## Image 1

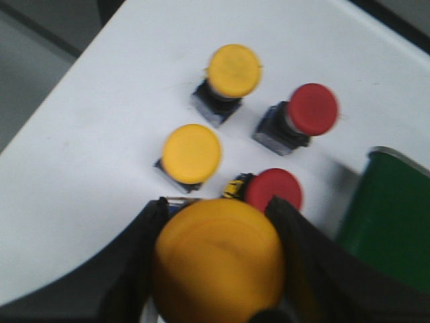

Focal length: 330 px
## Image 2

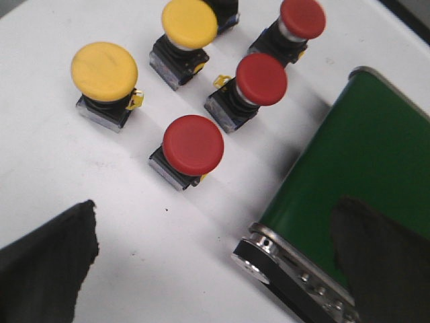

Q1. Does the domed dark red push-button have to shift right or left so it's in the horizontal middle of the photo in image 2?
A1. left

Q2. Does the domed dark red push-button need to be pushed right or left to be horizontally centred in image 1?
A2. left

